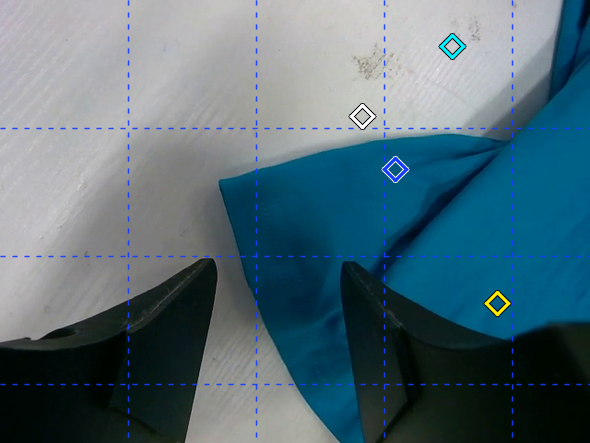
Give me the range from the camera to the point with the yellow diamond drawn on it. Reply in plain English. About 0.201 m from the camera.
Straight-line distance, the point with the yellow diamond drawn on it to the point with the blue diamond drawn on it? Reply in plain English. Looks like 0.102 m.
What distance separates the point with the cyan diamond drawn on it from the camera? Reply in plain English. The camera is 0.171 m from the point with the cyan diamond drawn on it.
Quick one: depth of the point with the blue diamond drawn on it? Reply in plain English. 0.168 m, roughly.
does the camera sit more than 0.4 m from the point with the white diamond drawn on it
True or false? false
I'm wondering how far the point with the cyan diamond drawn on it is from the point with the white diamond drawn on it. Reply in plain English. It's about 0.058 m.
